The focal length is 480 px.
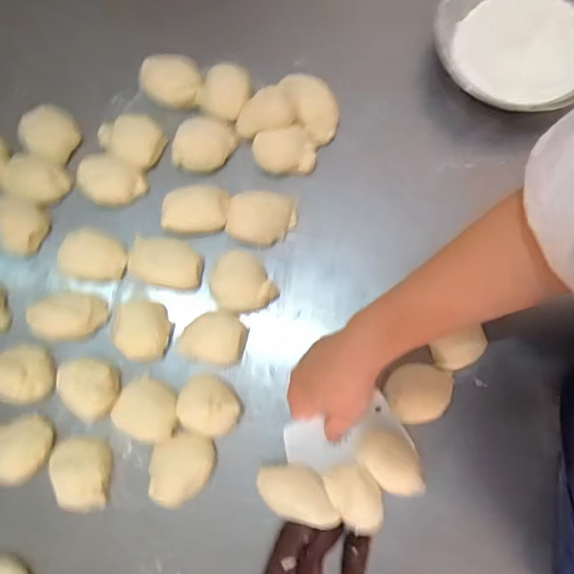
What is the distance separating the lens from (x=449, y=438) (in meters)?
0.532

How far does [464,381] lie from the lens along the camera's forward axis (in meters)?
0.545

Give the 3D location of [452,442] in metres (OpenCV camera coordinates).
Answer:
(0.183, 0.173, 0.531)

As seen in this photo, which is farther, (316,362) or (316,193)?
(316,193)

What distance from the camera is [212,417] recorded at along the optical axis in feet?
1.568

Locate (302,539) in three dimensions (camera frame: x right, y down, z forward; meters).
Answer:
(0.015, 0.248, 0.471)

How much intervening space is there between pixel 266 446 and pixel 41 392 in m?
0.247

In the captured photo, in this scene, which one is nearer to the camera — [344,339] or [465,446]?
[344,339]

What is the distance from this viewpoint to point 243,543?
19.20 inches

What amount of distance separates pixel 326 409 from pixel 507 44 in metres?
0.461

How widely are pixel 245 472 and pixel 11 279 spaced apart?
34.0 cm

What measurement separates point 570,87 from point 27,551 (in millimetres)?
765

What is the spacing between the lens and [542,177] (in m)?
0.312

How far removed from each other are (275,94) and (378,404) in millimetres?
351

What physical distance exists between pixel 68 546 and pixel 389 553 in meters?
0.333

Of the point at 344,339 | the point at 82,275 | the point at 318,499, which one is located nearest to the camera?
the point at 344,339

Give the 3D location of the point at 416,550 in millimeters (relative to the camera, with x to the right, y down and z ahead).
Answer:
(133, 271, 492)

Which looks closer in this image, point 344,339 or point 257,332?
point 344,339

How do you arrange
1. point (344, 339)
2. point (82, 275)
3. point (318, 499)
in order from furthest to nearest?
1. point (82, 275)
2. point (318, 499)
3. point (344, 339)

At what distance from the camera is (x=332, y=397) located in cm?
41.7

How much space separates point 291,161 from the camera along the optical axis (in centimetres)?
54.1

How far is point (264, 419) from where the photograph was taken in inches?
20.23

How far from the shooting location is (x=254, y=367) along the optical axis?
522 millimetres
